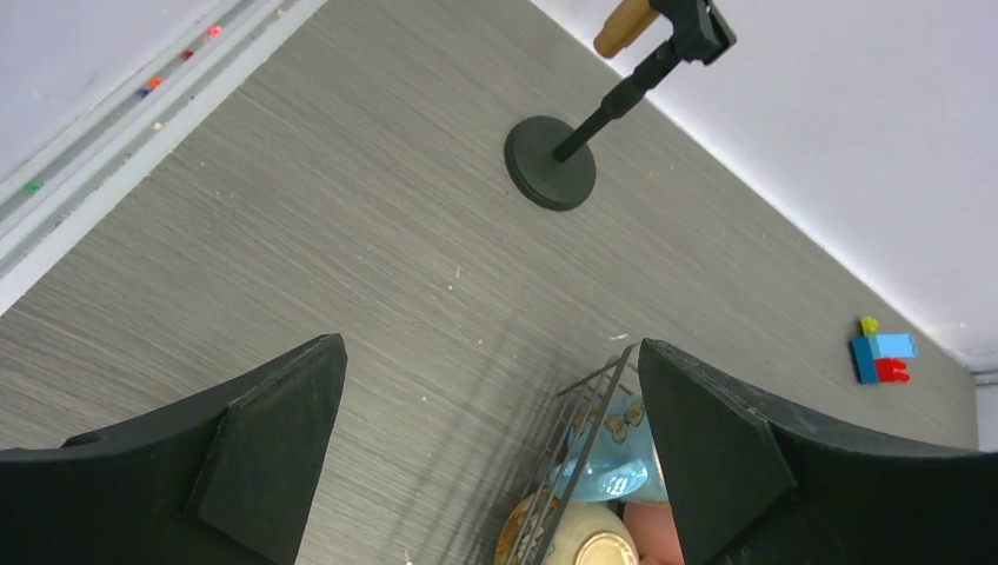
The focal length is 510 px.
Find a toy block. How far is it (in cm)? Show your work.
Position in the image: (892, 346)
Endpoints: (871, 346), (915, 346)
Span in the image = 915 - 871 = 44 px
Real span ≈ 6.0 cm
Depth = focal length * real span / span in the image = 510 * 6.0 / 44 = 69.5 cm
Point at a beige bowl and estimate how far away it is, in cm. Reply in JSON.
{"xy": [591, 542], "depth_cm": 35.9}
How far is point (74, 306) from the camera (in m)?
0.34
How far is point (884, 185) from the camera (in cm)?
66.0
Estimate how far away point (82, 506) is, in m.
0.06
